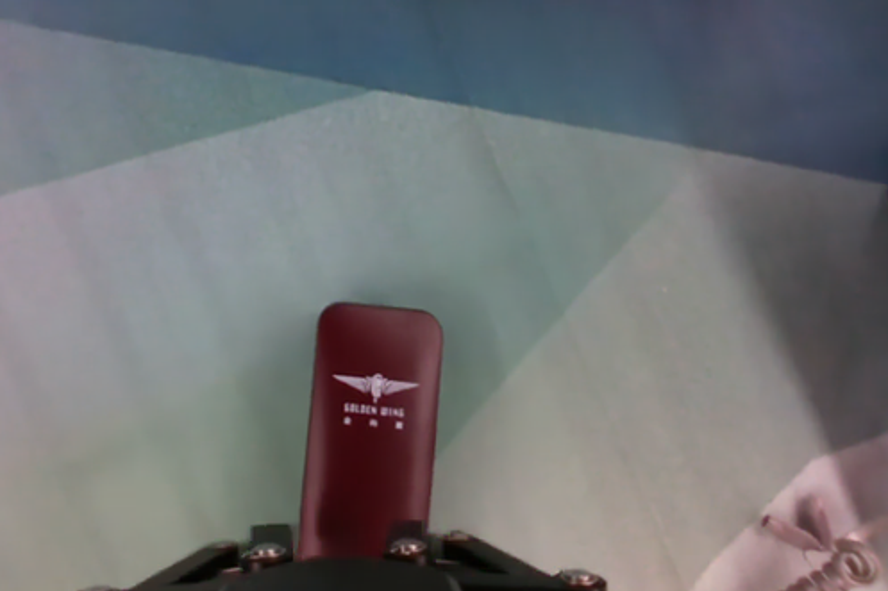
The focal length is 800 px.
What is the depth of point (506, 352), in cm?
33.2
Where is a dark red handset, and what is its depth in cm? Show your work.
Position in the image: (368, 461)
Opposite edges: (310, 429), (434, 440)
Apparent size = √((434 − 310)² + (440 − 429)²) = 124 px
Real size ≈ 4.7 cm
Distance = focal length × real size ÷ apparent size = 800 × 4.7 ÷ 124 = 30.3 cm
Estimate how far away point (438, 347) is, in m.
0.304
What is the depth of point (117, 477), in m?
0.327
